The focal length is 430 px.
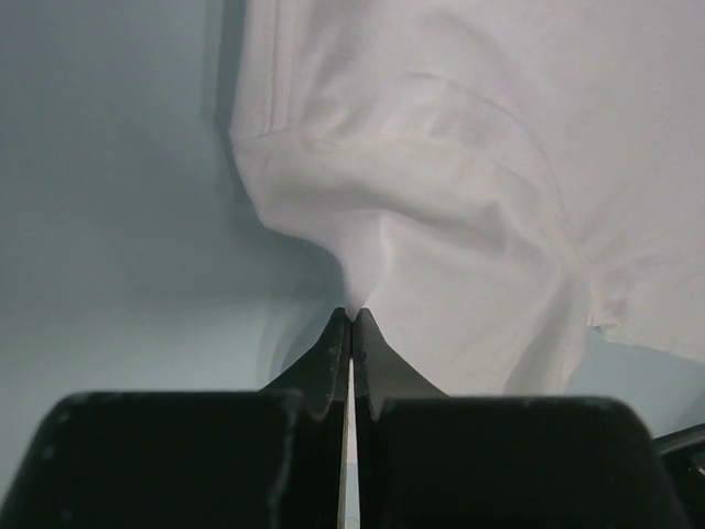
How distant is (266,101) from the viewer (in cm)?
10.5

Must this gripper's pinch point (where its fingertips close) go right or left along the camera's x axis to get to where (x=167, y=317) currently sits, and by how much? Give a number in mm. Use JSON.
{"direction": "left", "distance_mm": 55}

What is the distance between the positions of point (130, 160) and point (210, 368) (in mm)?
76

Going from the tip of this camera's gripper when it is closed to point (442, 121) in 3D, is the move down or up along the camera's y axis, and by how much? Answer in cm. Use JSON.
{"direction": "up", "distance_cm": 6.0}

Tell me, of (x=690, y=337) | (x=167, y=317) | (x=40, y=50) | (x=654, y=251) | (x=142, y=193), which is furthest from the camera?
(x=690, y=337)

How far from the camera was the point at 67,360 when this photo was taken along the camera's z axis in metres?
0.125

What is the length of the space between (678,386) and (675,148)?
275 millimetres

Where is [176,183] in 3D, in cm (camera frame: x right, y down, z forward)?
(-4.6, -2.0, 11.1)

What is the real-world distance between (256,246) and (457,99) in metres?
0.075

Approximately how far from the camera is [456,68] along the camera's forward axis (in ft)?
0.412

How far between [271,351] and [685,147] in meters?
0.201

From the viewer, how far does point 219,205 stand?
0.119 metres

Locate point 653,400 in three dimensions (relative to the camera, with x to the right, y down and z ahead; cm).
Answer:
(25.5, 11.9, 36.1)

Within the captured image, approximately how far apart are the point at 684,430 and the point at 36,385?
57.5cm

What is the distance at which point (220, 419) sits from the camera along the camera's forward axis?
0.033m

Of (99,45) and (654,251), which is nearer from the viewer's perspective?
(99,45)

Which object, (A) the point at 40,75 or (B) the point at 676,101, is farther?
(B) the point at 676,101

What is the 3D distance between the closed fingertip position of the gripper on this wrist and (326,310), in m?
0.008

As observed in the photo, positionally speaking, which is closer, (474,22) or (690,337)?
(474,22)

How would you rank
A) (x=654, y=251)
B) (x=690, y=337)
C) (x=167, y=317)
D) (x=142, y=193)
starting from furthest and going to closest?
(x=690, y=337) > (x=654, y=251) > (x=167, y=317) > (x=142, y=193)

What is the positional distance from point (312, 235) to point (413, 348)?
0.247 ft

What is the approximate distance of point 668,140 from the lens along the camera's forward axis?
0.605ft

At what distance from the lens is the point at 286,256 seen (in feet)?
0.446

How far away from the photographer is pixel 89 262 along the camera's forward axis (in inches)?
4.46

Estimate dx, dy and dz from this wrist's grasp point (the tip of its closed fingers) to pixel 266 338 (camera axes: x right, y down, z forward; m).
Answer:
(-0.029, 0.009, 0.002)

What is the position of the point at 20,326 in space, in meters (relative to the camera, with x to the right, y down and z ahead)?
(-0.090, 0.018, 0.115)

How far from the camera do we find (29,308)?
114 mm
